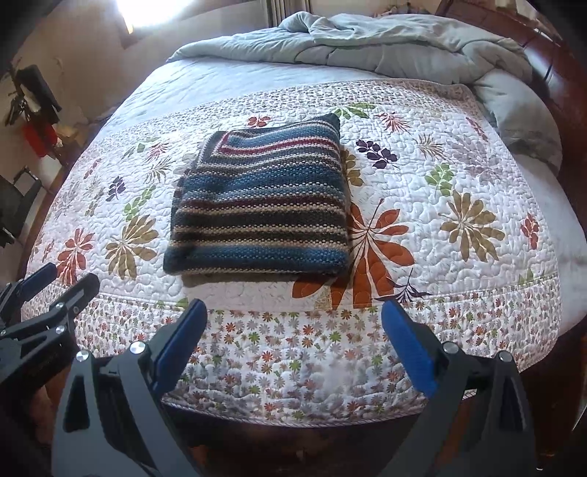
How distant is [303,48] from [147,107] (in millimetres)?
710

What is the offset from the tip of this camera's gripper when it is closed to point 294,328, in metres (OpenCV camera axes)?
(-0.002, 0.062, 0.112)

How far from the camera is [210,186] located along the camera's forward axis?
0.879ft

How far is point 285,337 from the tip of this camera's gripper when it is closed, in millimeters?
127

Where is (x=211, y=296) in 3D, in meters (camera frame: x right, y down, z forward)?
(-0.110, 0.072, 0.275)

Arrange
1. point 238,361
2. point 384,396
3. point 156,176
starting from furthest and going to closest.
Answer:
point 156,176
point 238,361
point 384,396

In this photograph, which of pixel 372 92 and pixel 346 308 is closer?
pixel 346 308

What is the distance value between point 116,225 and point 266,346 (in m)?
0.40

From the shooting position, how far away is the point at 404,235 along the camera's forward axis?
0.29 metres

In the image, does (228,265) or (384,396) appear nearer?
(384,396)

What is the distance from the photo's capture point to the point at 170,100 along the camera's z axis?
69.5 centimetres

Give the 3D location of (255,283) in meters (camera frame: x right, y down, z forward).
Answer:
(-0.049, 0.053, 0.276)

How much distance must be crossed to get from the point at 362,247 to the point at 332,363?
153 mm

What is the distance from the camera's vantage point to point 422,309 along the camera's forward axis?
0.781ft

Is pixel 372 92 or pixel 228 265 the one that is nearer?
pixel 228 265

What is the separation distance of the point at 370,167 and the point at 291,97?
1.194 feet

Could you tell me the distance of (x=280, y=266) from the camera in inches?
9.65

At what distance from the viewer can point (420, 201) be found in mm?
317

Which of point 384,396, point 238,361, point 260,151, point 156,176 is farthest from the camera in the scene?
point 156,176

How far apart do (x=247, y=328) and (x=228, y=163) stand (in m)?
0.22

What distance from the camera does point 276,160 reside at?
27.7 centimetres

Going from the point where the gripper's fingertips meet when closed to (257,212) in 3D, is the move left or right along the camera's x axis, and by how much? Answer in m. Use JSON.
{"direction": "left", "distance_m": 0.044}

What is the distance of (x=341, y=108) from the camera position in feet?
1.58

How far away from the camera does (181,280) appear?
293 mm

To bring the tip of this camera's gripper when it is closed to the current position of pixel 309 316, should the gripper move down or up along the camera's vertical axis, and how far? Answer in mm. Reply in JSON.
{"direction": "down", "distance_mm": 50}

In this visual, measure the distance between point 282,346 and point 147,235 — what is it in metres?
0.30

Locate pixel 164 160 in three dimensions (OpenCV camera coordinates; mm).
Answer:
(-319, -196, 459)
